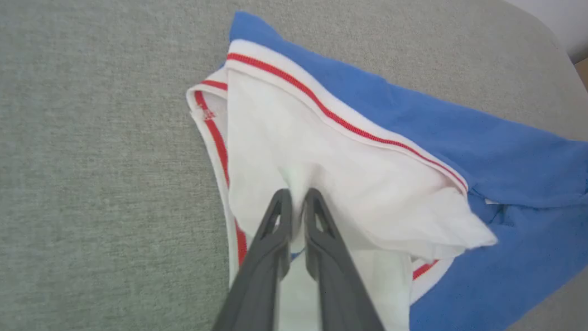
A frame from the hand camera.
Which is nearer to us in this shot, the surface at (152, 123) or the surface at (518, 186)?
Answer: surface at (152, 123)
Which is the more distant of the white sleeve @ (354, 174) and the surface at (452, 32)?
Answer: surface at (452, 32)
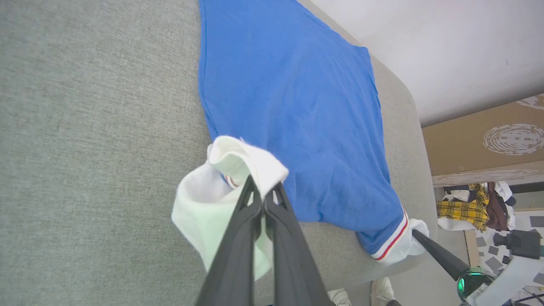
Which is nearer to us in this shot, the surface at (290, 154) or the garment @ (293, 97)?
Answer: surface at (290, 154)
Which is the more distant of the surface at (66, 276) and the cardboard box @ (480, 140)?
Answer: cardboard box @ (480, 140)
